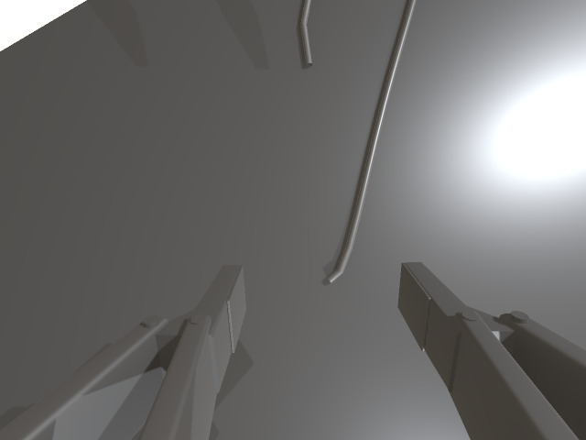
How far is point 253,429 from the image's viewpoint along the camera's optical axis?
0.747ft

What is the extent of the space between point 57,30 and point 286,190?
262 millimetres

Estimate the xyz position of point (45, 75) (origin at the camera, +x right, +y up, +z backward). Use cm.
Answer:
(-22.4, 13.1, -27.9)

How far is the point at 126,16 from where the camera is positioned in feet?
0.926

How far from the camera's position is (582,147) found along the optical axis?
0.242 metres

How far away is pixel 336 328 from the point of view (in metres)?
0.234

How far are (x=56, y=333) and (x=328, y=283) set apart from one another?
0.220m

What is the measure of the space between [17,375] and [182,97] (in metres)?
0.260

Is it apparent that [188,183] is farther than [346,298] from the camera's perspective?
Yes

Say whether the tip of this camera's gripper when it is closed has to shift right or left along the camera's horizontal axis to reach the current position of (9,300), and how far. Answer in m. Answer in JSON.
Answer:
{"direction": "left", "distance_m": 0.245}

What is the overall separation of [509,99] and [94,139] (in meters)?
0.349

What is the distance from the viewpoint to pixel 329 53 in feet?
0.870

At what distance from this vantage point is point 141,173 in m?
0.260

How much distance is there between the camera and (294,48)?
268mm

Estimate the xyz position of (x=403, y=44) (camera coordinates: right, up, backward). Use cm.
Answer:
(9.2, 14.7, -25.7)

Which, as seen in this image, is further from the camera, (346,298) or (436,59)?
(436,59)

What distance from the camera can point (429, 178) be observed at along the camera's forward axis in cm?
24.5

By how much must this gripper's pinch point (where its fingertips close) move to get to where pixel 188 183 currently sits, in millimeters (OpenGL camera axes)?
(-101, 61, -113)

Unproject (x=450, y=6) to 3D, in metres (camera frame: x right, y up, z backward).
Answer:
(0.136, 0.183, -0.264)

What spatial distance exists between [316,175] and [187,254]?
0.122 metres

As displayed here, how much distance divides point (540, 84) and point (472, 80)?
0.177 ft

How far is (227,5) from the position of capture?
0.911 feet

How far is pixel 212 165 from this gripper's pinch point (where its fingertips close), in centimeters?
15.9

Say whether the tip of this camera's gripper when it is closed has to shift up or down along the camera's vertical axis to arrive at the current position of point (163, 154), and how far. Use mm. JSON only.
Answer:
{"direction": "up", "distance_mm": 87}
